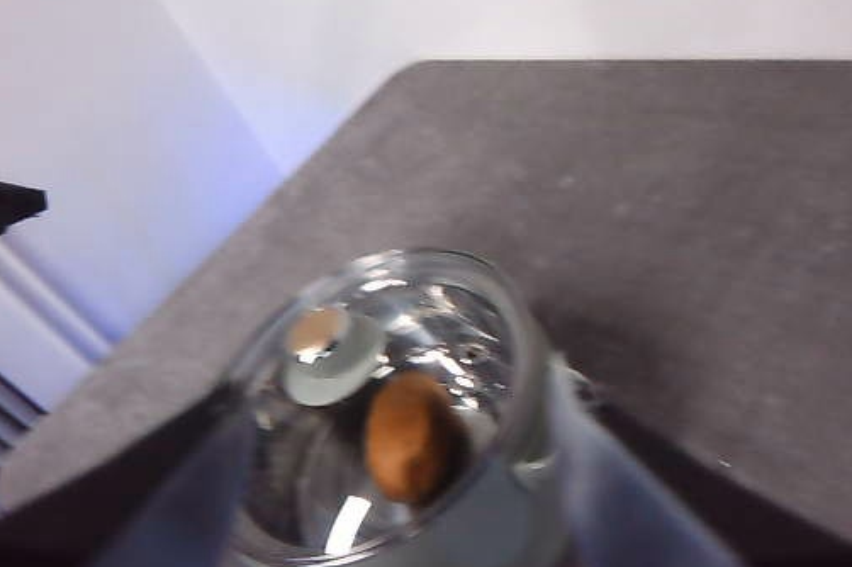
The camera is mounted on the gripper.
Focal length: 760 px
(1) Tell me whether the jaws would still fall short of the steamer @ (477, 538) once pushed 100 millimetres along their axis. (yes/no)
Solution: yes
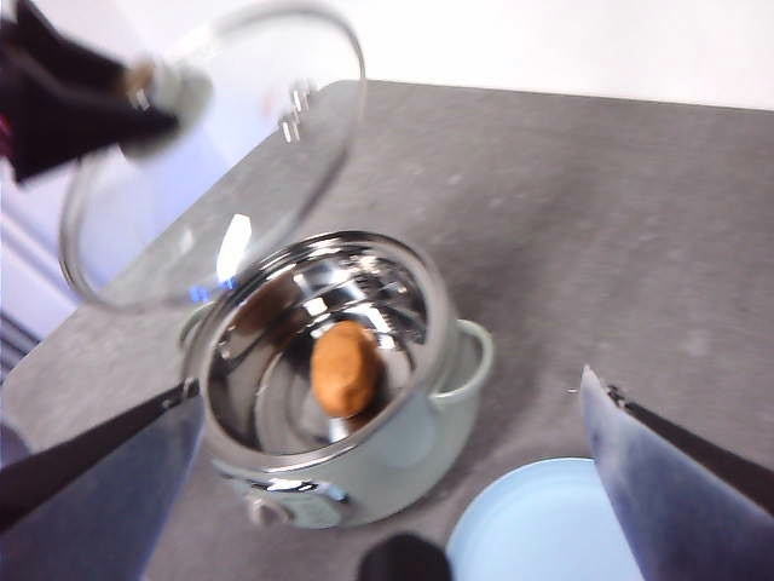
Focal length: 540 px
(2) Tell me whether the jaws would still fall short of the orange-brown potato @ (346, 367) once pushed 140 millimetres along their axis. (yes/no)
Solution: yes
